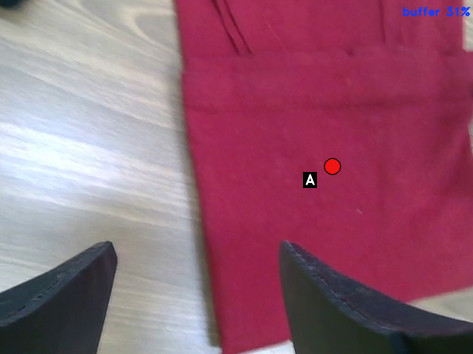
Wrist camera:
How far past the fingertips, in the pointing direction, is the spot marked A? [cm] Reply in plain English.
Approximately 12.3 cm.
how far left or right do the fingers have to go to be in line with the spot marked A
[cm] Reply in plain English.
It comes to 9.9 cm to the right.
